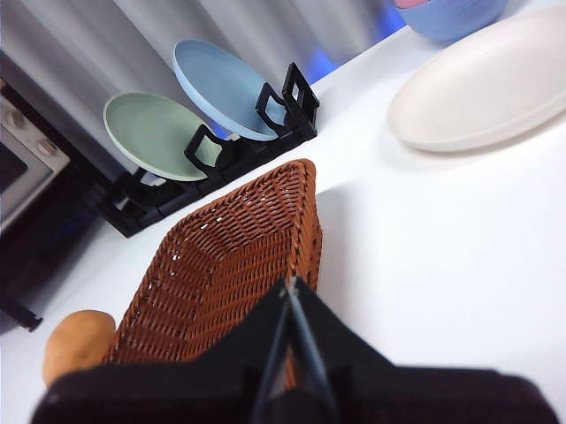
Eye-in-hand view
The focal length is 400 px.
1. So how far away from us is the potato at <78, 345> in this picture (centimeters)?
36.9 cm
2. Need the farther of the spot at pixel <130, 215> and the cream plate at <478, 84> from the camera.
the spot at pixel <130, 215>
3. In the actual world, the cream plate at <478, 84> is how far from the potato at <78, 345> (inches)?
18.5 in
